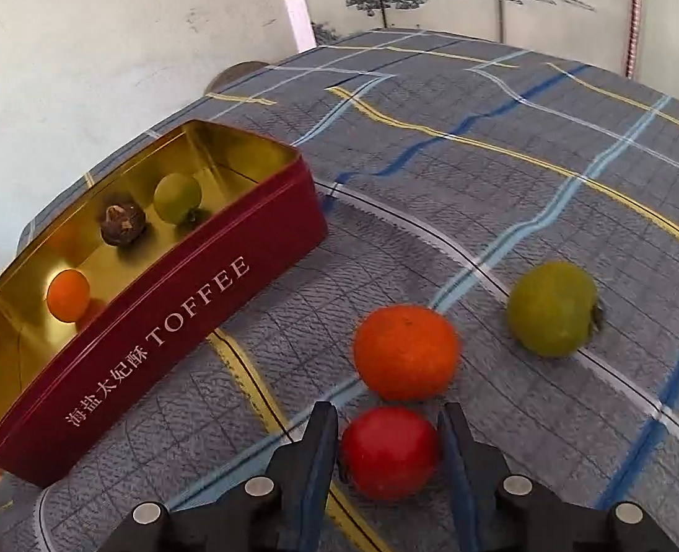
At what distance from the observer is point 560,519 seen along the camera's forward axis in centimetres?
5.4

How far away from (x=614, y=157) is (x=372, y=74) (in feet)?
0.969

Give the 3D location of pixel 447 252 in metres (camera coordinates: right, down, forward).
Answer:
(0.049, -0.011, 0.169)

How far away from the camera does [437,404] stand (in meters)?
0.130

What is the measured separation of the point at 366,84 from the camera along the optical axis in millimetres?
317

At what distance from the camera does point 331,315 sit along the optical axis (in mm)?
163

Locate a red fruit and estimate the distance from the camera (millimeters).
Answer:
(390, 451), 98 millimeters

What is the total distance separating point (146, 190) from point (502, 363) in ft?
0.970

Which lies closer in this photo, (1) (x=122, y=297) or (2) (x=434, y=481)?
(2) (x=434, y=481)

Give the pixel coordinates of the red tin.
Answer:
[160, 329]

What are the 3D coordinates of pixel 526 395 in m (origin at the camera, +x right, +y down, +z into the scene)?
(0.069, 0.044, 0.124)

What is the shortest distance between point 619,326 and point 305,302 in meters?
0.138

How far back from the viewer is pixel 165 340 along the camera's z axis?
0.166 metres

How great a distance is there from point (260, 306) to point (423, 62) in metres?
0.396

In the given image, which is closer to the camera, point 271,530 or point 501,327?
point 271,530

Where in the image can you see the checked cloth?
(668,267)

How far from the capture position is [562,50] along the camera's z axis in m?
0.690

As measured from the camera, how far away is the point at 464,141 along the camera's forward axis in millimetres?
252

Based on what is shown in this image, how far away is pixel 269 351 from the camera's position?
0.148 metres

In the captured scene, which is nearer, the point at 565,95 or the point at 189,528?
the point at 189,528
